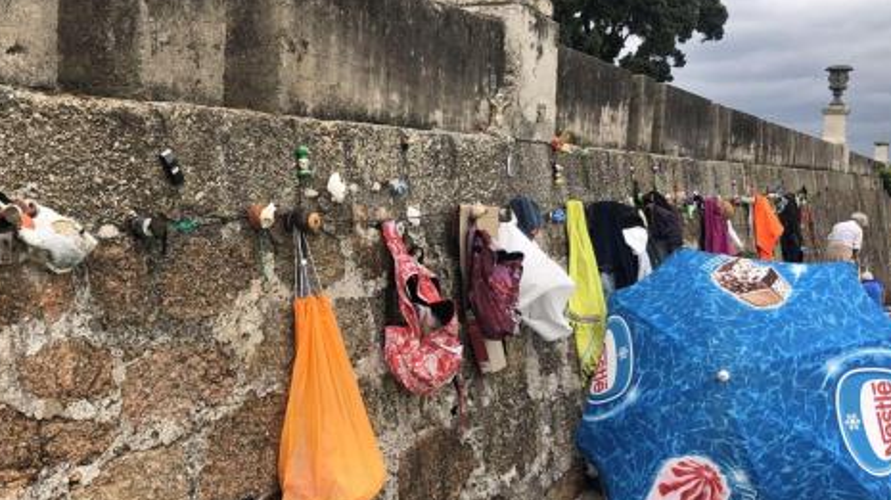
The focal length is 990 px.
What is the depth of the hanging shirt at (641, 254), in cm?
535.2
